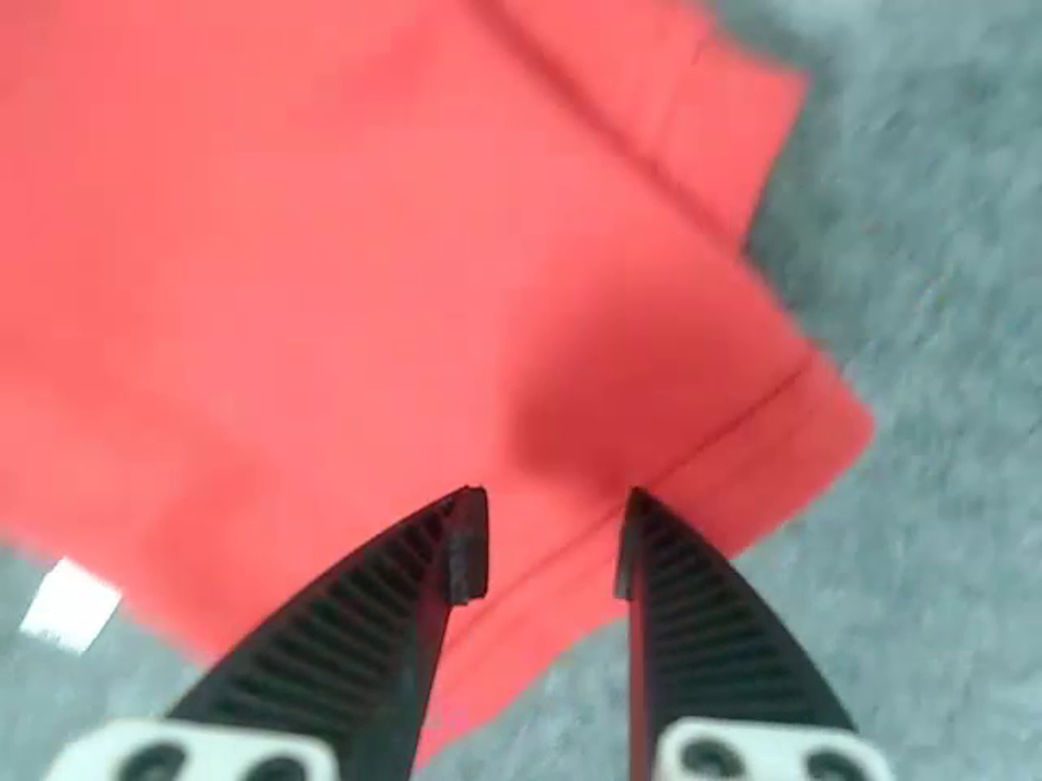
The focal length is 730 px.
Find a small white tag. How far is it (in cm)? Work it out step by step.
Pixel: (74, 602)
Endpoints: (38, 592), (105, 626)
Span in pixels = sqrt((105 - 38)**2 + (626 - 592)**2) = 75 px
Actual span ~ 1.8 cm
Depth = focal length * actual span / span in pixels = 730 * 1.8 / 75 = 17.5 cm
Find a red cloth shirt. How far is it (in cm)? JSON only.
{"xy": [349, 261], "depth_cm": 15.4}
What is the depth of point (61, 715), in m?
0.203
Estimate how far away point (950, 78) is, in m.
0.144
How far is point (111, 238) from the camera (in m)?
0.153
